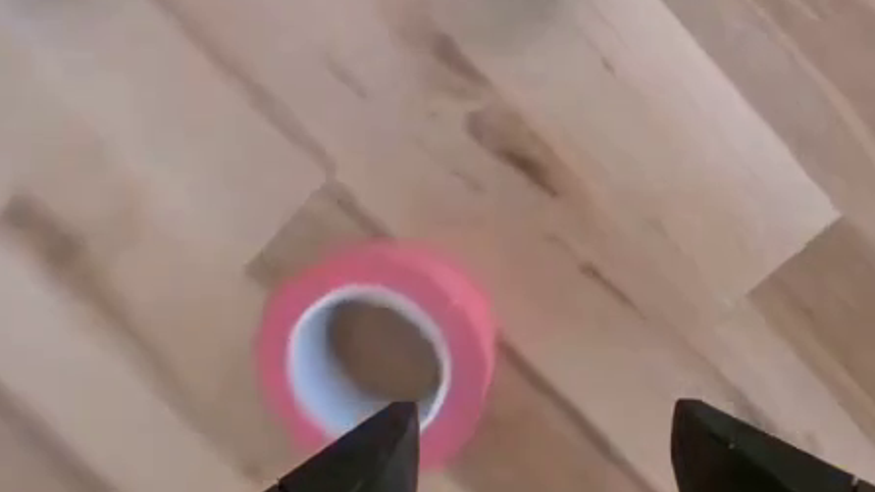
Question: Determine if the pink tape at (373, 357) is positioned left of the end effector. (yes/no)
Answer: yes

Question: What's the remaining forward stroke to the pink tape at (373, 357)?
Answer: I'd say 7.3 centimeters.

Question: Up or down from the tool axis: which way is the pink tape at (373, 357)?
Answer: It's down.

